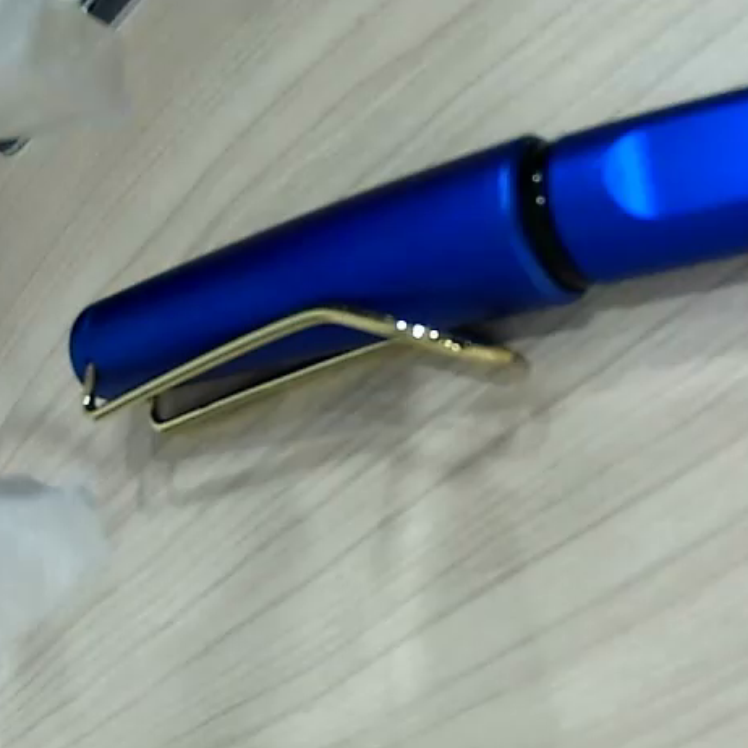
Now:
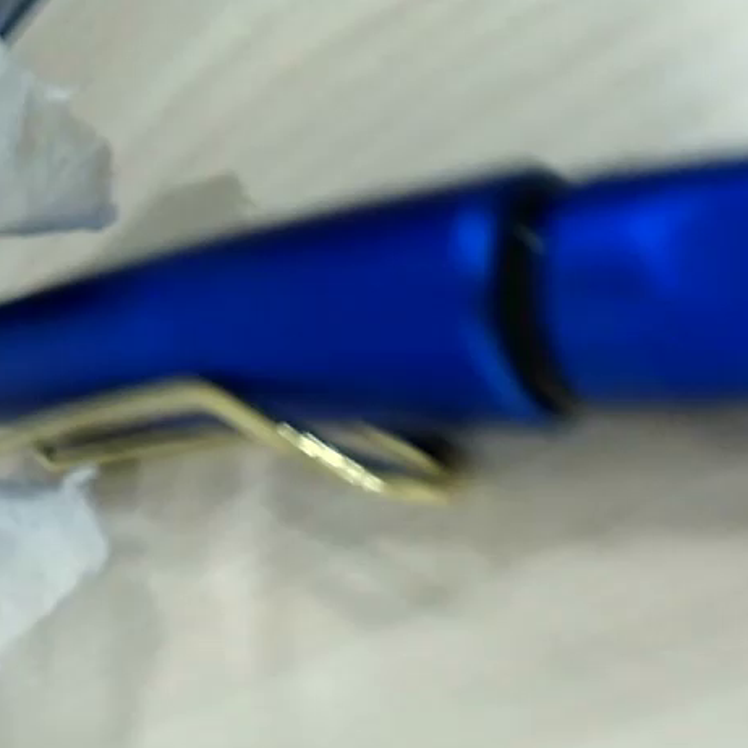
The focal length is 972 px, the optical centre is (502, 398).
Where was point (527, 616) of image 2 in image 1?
[562, 443]
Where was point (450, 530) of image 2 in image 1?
[501, 397]
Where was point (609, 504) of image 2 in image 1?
[611, 357]
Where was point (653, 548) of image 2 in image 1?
[644, 380]
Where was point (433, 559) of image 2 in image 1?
[490, 419]
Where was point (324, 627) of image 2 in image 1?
[410, 487]
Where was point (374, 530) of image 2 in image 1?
[444, 409]
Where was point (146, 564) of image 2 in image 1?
[252, 481]
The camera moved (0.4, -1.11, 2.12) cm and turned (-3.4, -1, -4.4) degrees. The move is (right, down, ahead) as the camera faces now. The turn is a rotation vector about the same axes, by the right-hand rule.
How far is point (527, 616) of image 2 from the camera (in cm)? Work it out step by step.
In image 1: (562, 443)
Lens distortion: small
With the camera's turn undone = (562, 443) rotated by (3.4, 1, 4.4) degrees = (578, 390)
Parallax in y = 390 − 616 = -226 px
Pixels from centre = 390 − 398 = -8 px
Depth = (focal length × move down − pixels from centre × move ahead) ÷ parallax = (972 × (-1.11) − (-8) × 2.12) ÷ (-226) = (-1078.92 − (-16.96)) ÷ (-226) = -1061.96 ÷ (-226) = 4.7 cm
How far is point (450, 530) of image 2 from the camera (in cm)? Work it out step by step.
In image 1: (501, 397)
Lens distortion: small
With the camera's turn undone = (501, 397) rotated by (3.4, 1, 4.4) degrees = (520, 340)
Parallax in y = 340 − 530 = -190 px
Pixels from centre = 340 − 398 = -58 px
Depth = (focal length × move down − pixels from centre × move ahead) ÷ parallax = (972 × (-1.11) − (-58) × 2.12) ÷ (-190) = (-1078.92 − (-122.96)) ÷ (-190) = -955.96 ÷ (-190) = 5.0 cm
